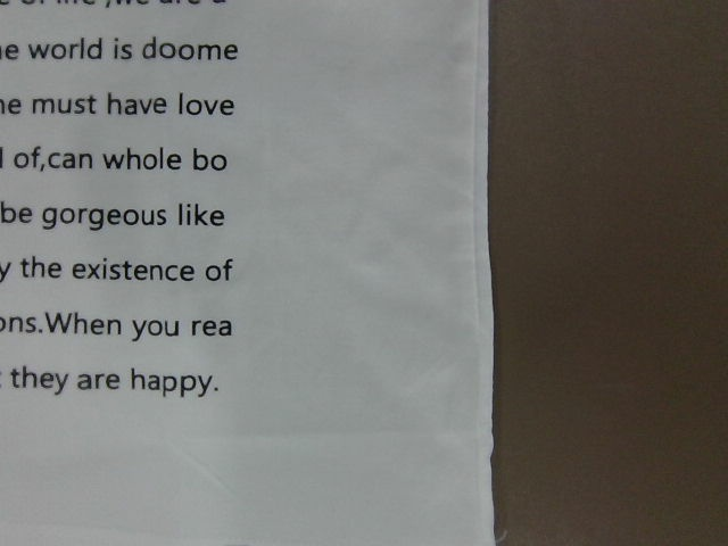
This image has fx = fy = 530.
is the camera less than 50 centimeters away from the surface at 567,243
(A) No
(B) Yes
(B) Yes
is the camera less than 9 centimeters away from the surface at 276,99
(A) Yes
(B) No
(B) No
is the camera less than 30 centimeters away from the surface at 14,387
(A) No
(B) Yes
(B) Yes
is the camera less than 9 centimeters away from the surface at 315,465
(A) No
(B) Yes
(A) No
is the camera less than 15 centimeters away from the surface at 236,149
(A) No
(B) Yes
(A) No
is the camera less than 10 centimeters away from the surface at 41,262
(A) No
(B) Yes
(A) No
